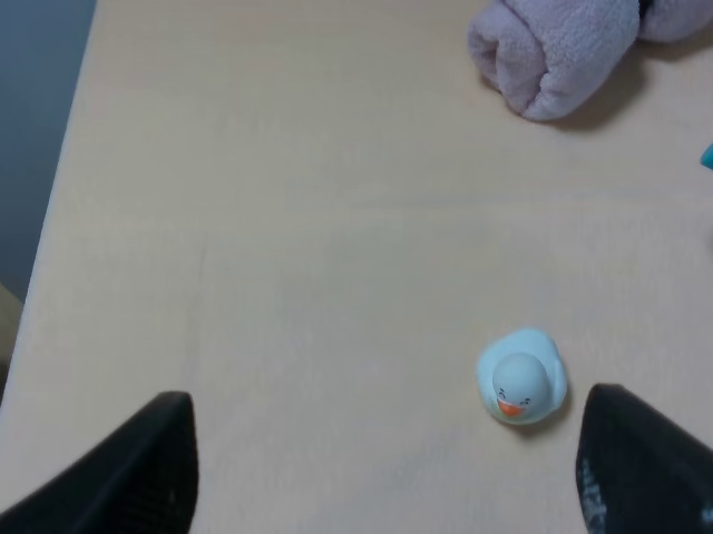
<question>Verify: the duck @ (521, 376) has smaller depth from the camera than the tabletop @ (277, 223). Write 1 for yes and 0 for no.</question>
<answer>1</answer>
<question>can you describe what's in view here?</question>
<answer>a pale tabletop fills most of the view, with a small rubber duck sitting on it and a rolled-up towel near the top edge. dark gripper fingers poke in at the bottom corners, and a bit of something teal is just visible at the right edge.</answer>
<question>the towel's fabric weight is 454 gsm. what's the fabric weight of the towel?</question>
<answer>the towel's fabric weight is 454 gsm.</answer>
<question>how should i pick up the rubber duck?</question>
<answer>grip it gently around the sides of its body so you don't squash it.</answer>
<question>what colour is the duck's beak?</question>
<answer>the beak is orange.</answer>
